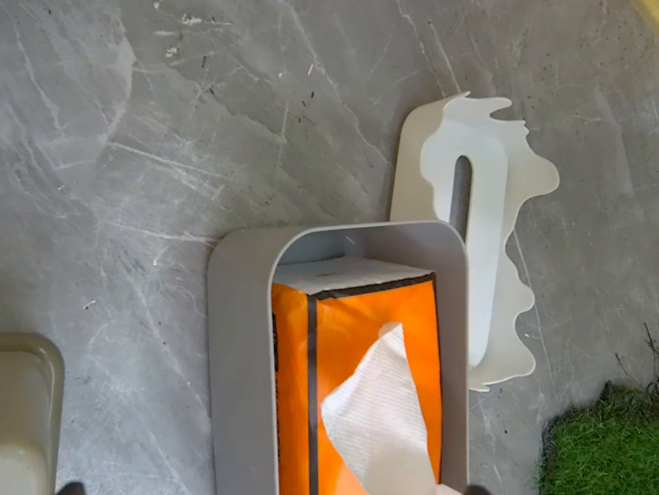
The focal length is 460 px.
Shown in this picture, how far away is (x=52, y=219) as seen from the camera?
0.695 feet

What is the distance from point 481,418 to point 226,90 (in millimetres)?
326

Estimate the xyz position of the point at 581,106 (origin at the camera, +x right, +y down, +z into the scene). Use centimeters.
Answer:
(23.4, -12.5, 47.4)

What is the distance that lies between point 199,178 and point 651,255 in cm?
52.7

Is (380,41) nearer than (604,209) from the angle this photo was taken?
Yes

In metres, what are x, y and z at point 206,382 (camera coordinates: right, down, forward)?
(-0.075, 0.076, 0.264)

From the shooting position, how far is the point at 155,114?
0.788 feet

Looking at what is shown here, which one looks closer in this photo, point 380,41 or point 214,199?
point 214,199

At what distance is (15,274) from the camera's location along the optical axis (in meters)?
0.203

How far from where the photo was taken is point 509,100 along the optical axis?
40.4 cm

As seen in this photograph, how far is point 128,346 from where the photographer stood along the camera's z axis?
0.775 ft

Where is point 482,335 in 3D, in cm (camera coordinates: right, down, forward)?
(12.4, 6.9, 40.4)

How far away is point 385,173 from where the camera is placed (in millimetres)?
339

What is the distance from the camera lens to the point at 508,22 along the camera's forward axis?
40.8 cm

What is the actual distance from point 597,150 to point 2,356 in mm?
527

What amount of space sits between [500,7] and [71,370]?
40.8cm

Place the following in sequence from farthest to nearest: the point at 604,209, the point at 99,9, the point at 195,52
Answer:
the point at 604,209 → the point at 195,52 → the point at 99,9

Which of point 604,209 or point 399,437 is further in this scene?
point 604,209

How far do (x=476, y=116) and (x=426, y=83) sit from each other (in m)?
0.049

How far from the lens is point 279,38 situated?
28.3 cm

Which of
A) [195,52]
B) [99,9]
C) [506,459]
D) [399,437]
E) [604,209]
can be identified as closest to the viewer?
[399,437]

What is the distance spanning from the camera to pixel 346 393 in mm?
185

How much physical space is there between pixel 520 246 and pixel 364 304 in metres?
0.259
